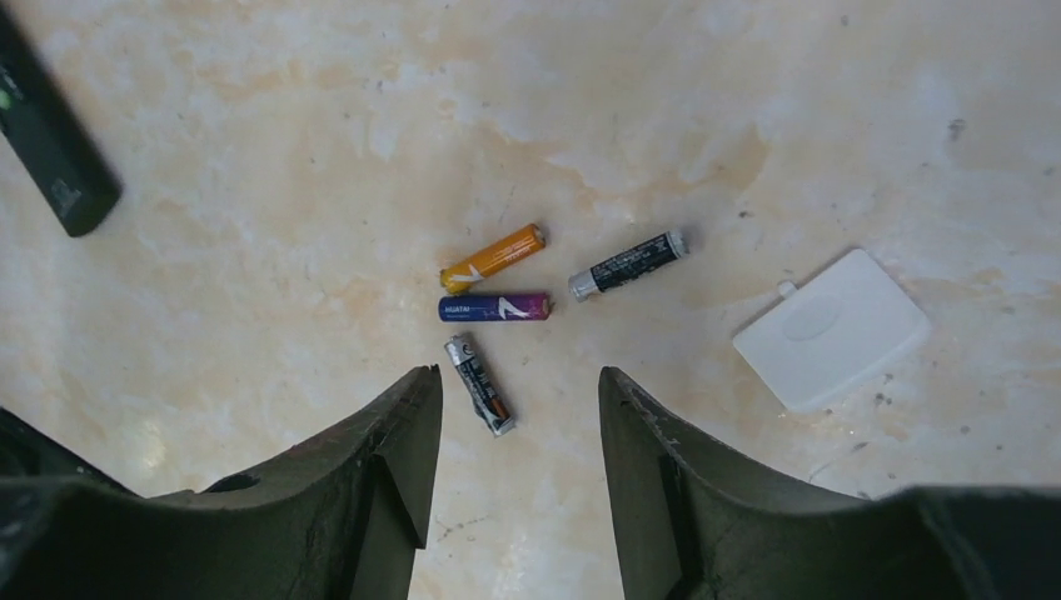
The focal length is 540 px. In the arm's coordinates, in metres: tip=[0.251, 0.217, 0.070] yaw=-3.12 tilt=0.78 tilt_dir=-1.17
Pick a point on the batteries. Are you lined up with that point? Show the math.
Batteries: at (494, 309)
Where the gripper would land if it went straight down: (572, 336)
Error right in the image ≈ -0.028 m
Error up in the image ≈ 0.010 m
Image right, in the arm's axes = (cos(yaw), sin(yaw)) = (cos(-3.12), sin(-3.12)) = (-1.000, -0.022)
Image up, in the arm's axes = (-sin(yaw), cos(yaw)) = (0.022, -1.000)
Move = error right × image right + error up × image up = -0.028 × (-1.000, -0.022) + 0.010 × (0.022, -1.000) = (0.028, -0.009) m
New position = tip + move = (0.251, 0.217) + (0.028, -0.009) = (0.279, 0.208) m
Distance to move = √(0.028² + (-0.009)²) = 0.029 m
Lined up (within 0.02 m)? 0.029 ≥ 0.02, so no
